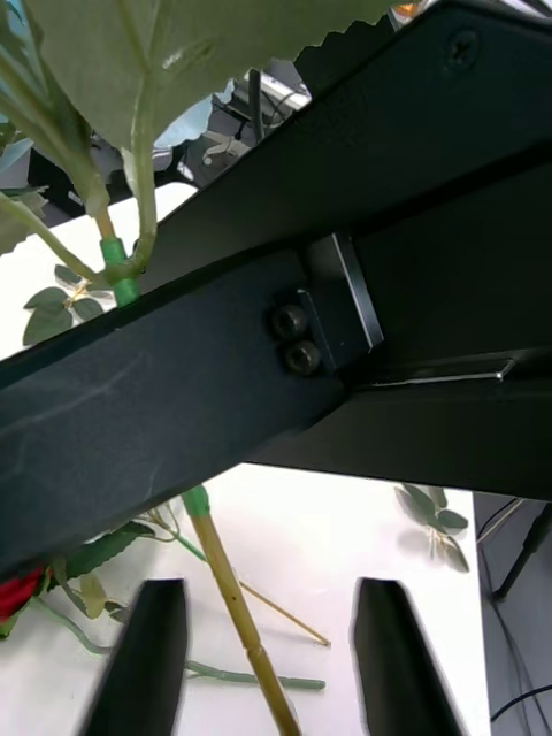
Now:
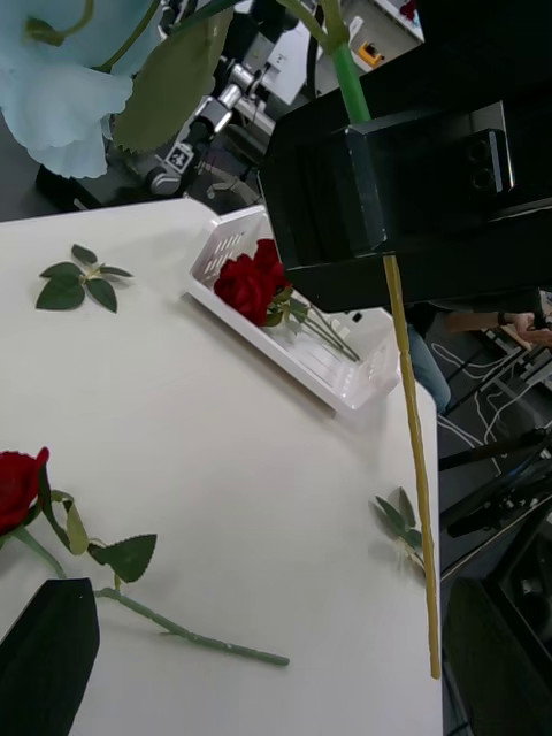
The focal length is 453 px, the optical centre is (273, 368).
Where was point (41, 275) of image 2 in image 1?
[26, 306]
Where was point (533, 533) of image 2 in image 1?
out of view
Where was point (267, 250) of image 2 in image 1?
hidden
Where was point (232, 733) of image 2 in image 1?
out of view
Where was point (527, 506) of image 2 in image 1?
out of view
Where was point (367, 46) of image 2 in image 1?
out of view
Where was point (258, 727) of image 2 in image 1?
out of view
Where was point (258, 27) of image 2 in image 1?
out of view
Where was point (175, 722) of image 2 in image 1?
out of view
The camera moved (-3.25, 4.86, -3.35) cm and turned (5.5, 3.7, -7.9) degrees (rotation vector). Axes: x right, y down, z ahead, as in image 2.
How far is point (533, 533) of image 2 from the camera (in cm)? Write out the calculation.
In image 1: out of view, so can't triangulate
Depth ≈ 126.8 cm
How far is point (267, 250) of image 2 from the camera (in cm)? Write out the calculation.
In image 1: hidden, so can't triangulate
Depth ≈ 70.4 cm
